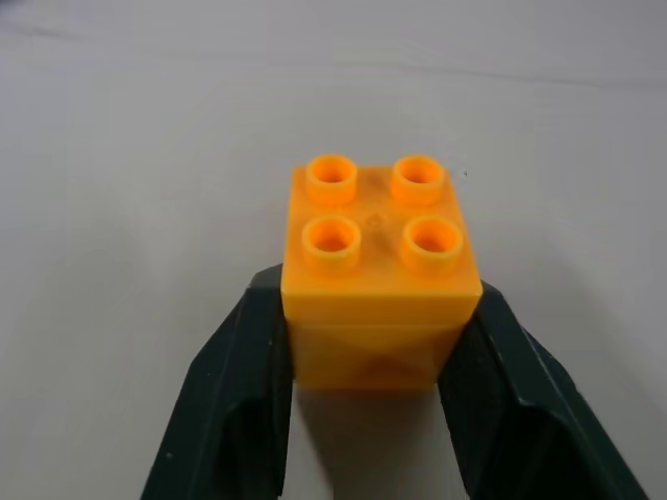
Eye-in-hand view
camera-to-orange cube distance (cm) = 6.7
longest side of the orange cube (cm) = 4.6
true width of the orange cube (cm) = 3.2
